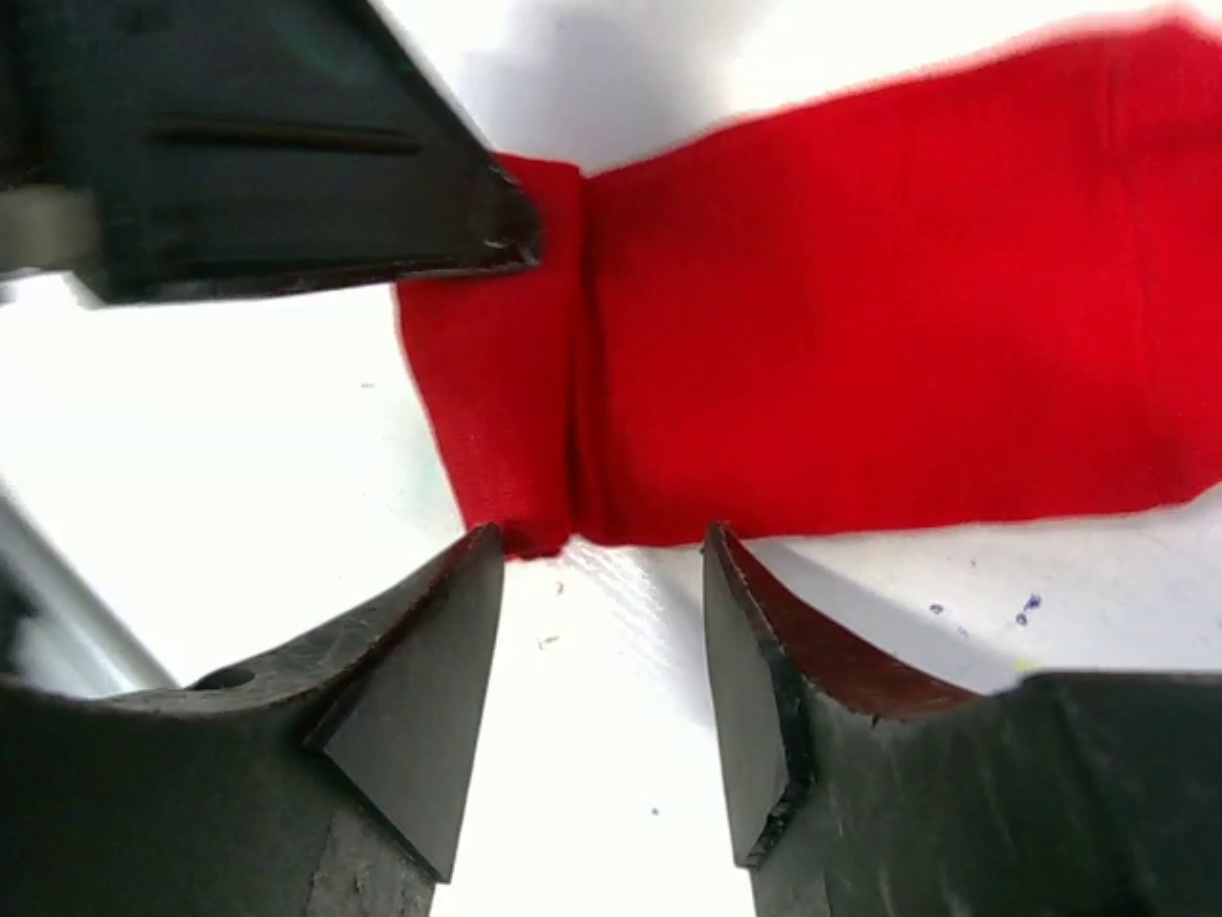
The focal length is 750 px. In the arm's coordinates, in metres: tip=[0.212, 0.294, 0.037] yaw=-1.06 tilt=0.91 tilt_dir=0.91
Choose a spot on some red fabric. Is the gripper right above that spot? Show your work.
Red fabric: pixel (913, 304)
Where the gripper would land: (647, 531)
Error right in the picture ≈ 0.056 m
Error up in the picture ≈ 0.047 m
Picture right, in the arm's axes = (cos(yaw), sin(yaw)) = (cos(-1.06), sin(-1.06)) = (0.489, -0.872)
Picture up, in the arm's axes = (-sin(yaw), cos(yaw)) = (0.872, 0.489)
Move = error right × picture right + error up × picture up = 0.056 × (0.489, -0.872) + 0.047 × (0.872, 0.489) = (0.068, -0.026) m
Target = tip + move = (0.212, 0.294) + (0.068, -0.026) = (0.280, 0.268) m
Length of the move = √(0.068² + (-0.026)²) = 0.073 m
Lined up (within 0.02 m)? 0.073 ≥ 0.02, so no
